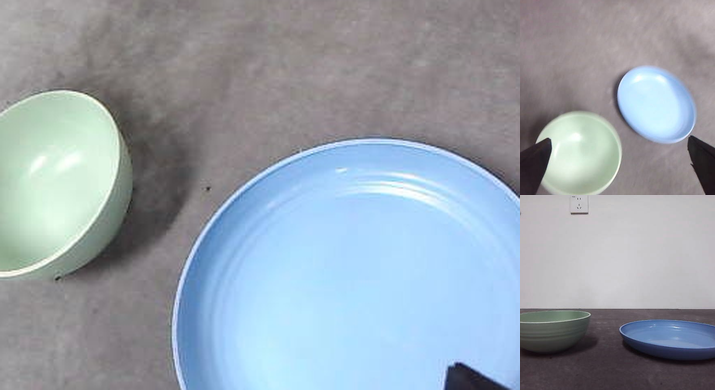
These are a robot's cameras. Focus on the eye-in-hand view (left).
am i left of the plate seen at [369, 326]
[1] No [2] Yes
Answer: 2
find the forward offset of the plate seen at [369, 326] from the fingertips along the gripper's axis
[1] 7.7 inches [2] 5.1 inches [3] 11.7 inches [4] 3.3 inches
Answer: 1
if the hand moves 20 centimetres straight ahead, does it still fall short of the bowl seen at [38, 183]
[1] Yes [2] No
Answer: 1
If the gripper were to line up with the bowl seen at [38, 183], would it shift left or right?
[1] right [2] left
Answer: 2
